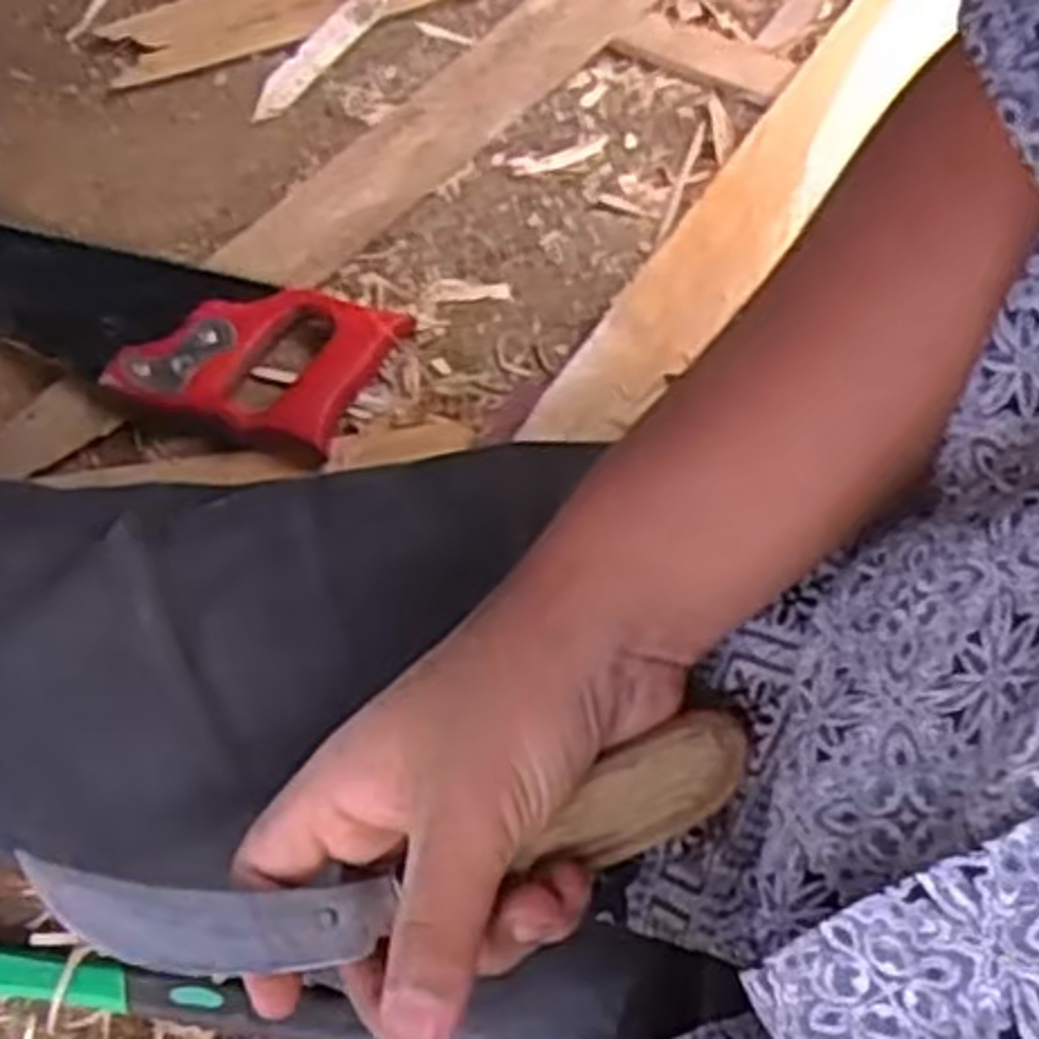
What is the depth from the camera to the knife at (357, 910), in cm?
37.5
